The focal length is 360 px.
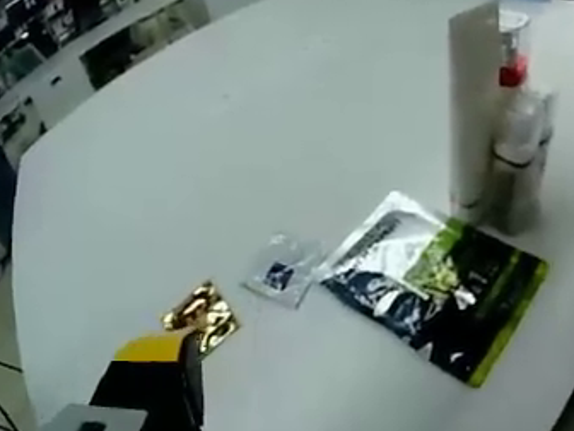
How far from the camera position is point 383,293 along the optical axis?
0.268 metres

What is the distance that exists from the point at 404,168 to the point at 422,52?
0.941 ft

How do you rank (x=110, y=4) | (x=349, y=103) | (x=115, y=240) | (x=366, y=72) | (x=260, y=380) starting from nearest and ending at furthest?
(x=260, y=380) → (x=115, y=240) → (x=349, y=103) → (x=366, y=72) → (x=110, y=4)

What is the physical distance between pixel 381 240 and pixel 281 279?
93mm

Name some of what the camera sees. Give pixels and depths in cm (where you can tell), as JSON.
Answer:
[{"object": "upright white tube", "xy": [474, 108], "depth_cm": 19.4}, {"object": "red-collared clear-capped bottle", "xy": [511, 67]}]

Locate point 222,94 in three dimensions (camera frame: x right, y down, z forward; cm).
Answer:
(-11.8, -20.0, 59.6)

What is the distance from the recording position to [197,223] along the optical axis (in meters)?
0.394

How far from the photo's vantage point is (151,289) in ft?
1.153

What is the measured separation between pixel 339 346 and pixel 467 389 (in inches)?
3.80

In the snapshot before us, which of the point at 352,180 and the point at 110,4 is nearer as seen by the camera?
the point at 352,180

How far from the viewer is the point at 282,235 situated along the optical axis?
343 millimetres

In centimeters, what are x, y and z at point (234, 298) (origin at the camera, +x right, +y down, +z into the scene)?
(-4.8, 7.2, 31.3)

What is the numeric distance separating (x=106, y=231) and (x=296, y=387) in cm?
32.8

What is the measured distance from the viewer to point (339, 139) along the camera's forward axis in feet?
1.356

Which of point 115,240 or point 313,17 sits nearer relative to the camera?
point 115,240

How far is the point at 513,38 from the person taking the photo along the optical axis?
18.9cm

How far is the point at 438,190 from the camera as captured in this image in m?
0.317

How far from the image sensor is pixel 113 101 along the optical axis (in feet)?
2.590
